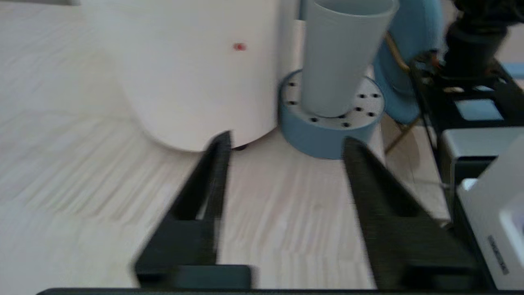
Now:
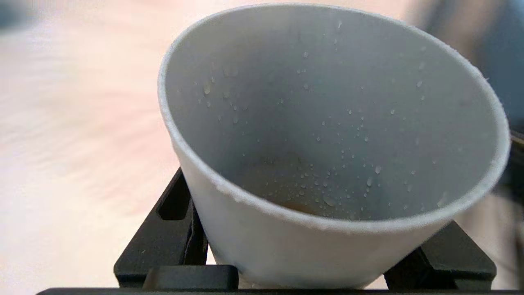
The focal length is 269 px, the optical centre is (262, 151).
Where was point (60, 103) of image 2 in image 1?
out of view
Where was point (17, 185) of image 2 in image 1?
out of view
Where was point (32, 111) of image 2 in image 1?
out of view
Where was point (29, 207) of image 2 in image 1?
out of view
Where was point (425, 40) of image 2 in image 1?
out of view
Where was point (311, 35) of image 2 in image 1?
out of view
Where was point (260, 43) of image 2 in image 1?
out of view
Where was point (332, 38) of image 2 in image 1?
out of view
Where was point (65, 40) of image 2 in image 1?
out of view
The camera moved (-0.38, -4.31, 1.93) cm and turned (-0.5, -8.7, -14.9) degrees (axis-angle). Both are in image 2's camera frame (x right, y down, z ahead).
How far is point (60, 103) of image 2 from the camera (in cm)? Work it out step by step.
Same point in image 1: out of view, so can't triangulate
Depth by eye ~ 41.0 cm
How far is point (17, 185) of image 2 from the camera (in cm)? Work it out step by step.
Same point in image 1: out of view, so can't triangulate
Depth by eye ~ 31.4 cm
